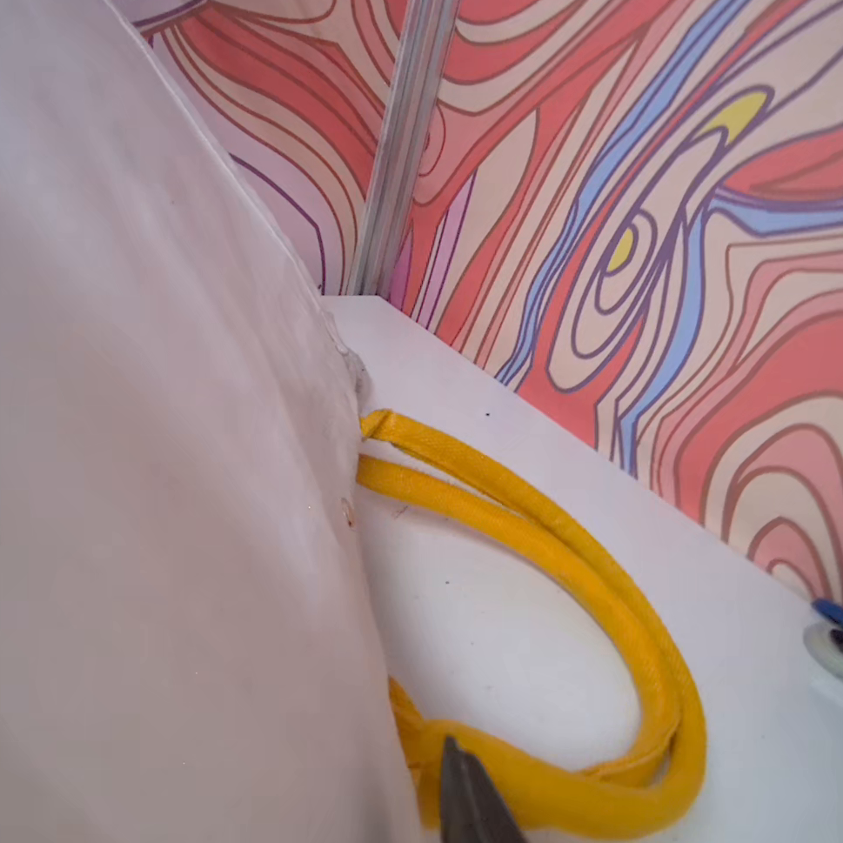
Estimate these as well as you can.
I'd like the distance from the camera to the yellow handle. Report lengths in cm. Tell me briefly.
I'd say 18.3 cm.
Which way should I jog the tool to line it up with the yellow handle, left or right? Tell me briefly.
Right.
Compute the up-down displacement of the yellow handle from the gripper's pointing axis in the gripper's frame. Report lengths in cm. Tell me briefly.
Just 8.4 cm down.
